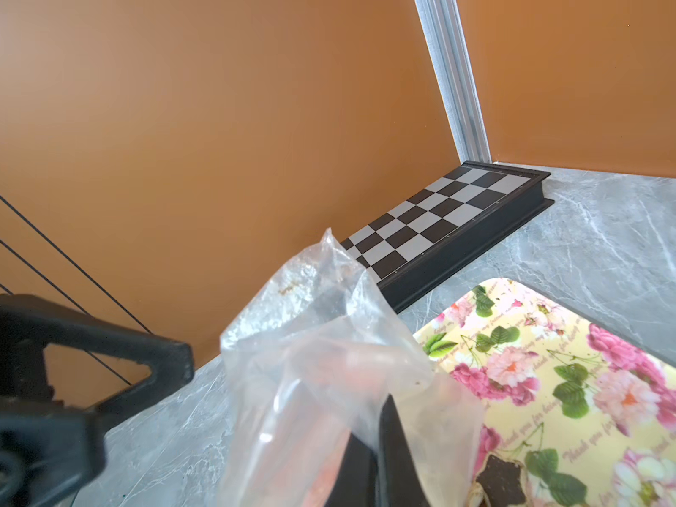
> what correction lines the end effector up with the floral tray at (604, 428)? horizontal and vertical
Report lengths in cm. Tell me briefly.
13.0 centimeters right and 7.2 centimeters down, then it's aligned.
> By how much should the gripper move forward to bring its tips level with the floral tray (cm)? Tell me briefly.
4.1 centimeters in the pointing direction.
